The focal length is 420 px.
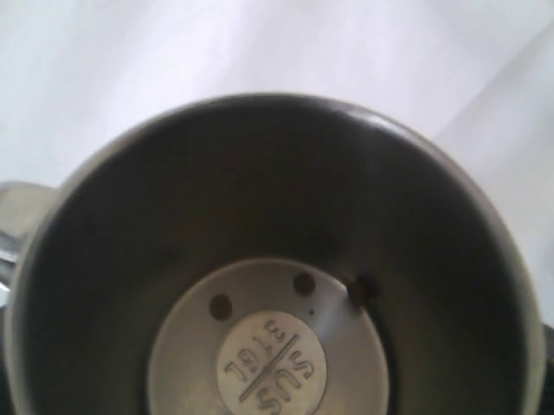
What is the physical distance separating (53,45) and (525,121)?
1.471 feet

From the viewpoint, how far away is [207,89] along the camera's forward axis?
0.400m

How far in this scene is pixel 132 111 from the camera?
403 millimetres

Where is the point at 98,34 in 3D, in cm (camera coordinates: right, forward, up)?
(-15.8, 38.3, 13.7)

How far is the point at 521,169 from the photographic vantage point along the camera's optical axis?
44.2cm

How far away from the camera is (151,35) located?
0.386 metres

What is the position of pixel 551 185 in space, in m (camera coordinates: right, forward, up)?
(0.289, 0.450, 0.003)

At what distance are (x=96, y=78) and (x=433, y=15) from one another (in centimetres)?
31.0

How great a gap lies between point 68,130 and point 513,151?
436mm

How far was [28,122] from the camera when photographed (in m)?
0.394

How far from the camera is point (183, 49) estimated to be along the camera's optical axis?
0.388 metres

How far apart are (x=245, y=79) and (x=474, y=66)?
0.709ft

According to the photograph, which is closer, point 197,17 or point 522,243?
point 197,17

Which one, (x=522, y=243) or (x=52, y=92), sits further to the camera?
(x=522, y=243)

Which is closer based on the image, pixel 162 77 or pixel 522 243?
pixel 162 77

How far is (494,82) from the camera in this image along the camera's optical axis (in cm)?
41.1

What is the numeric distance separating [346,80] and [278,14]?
0.286 feet

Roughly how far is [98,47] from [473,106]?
1.170ft

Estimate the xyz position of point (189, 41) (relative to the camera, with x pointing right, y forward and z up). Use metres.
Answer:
(-0.078, 0.386, 0.133)

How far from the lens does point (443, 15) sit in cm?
38.8

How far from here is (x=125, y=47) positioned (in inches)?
15.31
